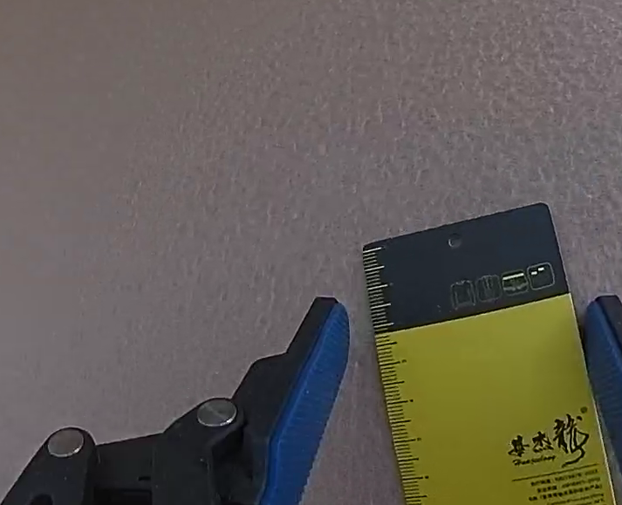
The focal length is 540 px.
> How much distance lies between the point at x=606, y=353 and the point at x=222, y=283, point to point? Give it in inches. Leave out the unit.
4.3
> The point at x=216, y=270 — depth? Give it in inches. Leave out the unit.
6.4
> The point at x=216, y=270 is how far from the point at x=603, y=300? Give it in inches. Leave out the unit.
4.3
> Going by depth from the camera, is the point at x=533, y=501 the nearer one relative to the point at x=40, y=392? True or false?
true
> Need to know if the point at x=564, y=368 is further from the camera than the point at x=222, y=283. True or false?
false
